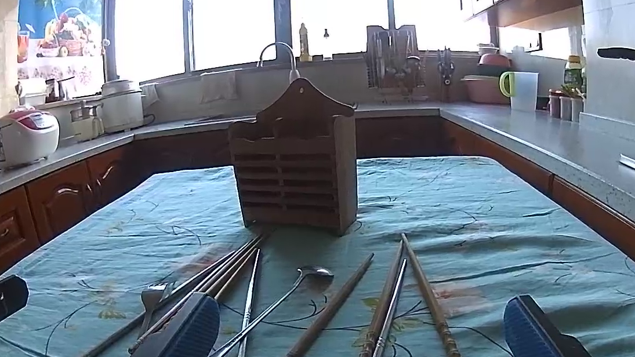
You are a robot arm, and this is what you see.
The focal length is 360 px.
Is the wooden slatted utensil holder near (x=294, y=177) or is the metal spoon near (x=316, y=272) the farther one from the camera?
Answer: The wooden slatted utensil holder.
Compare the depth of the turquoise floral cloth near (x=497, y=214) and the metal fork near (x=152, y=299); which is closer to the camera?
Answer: The metal fork.
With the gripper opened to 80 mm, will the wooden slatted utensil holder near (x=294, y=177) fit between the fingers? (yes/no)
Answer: No.
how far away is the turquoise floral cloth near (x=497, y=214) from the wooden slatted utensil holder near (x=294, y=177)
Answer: 25.6 cm.
